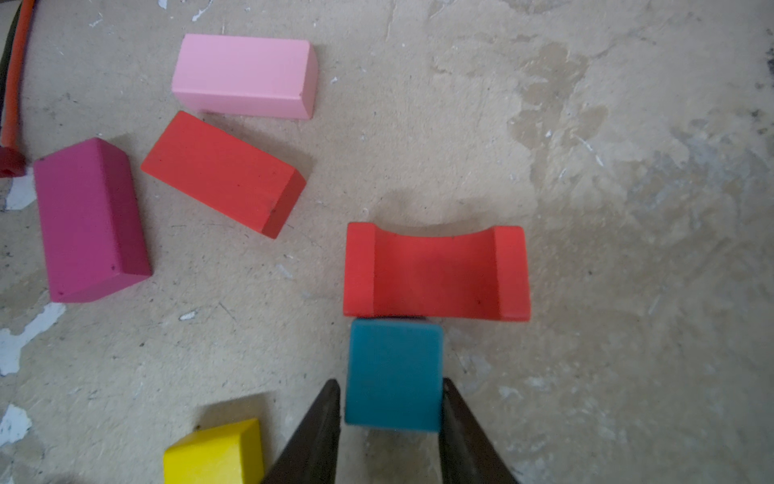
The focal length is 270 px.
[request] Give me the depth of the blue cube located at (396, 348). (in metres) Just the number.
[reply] 0.085
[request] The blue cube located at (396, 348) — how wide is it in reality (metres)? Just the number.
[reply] 0.029
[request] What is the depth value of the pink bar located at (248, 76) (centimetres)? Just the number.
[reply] 12.1
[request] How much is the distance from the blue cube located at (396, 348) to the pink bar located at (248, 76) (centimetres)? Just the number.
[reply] 12.5
